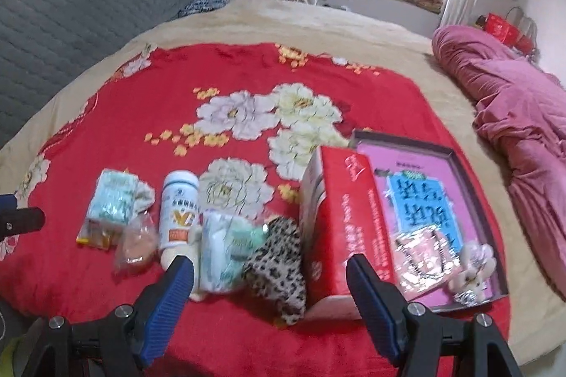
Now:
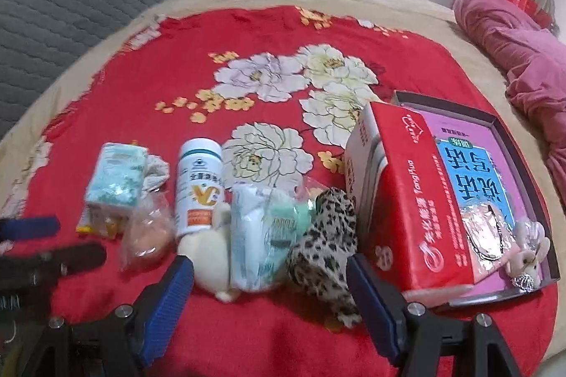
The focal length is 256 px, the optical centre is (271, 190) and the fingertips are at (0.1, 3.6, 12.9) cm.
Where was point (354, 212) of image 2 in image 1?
[299, 235]
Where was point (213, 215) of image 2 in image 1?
[189, 234]
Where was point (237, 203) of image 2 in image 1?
[206, 226]
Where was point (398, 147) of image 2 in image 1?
[336, 184]
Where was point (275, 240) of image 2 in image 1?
[235, 255]
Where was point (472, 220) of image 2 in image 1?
[415, 243]
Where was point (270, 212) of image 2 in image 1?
[230, 233]
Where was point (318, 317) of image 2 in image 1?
[268, 316]
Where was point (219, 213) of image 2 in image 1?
[193, 233]
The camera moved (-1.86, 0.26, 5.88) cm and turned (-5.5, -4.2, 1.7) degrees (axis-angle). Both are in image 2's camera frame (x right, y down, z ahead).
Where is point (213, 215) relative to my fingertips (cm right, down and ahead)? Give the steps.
In image 1: (189, 234)
Lens distortion: small
Without the rotation = (189, 234) rotated by (5.5, 4.2, -1.7) degrees = (211, 210)
Disparity in y = 210 − 215 = -5 px, too small to triangulate
Depth ≈ 20.3 cm
Right of the camera = (x − centre x) × depth / focal length = (213 − 271) × 20.3 / 256 = -4.6 cm
Down from the camera = (y − centre y) × depth / focal length = (215 − 190) × 20.3 / 256 = 2.0 cm
From the fingertips = (right, down, depth) − fingertips = (-4.6, 2.0, 20.3) − (0.1, 3.6, 12.9) = (-4.7, -1.6, 7.4) cm
Between the fingers? no
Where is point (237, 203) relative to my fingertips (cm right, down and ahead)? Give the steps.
In image 1: (206, 226)
Lens distortion: too large to triangulate
Depth ≈ 17.3 cm
Right of the camera = (x − centre x) × depth / focal length = (237 − 271) × 17.3 / 256 = -2.3 cm
Down from the camera = (y − centre y) × depth / focal length = (203 − 190) × 17.3 / 256 = 0.9 cm
From the fingertips = (right, down, depth) − fingertips = (-2.3, 0.9, 17.3) − (0.1, 3.6, 12.9) = (-2.4, -2.7, 4.4) cm
Between the fingers? no
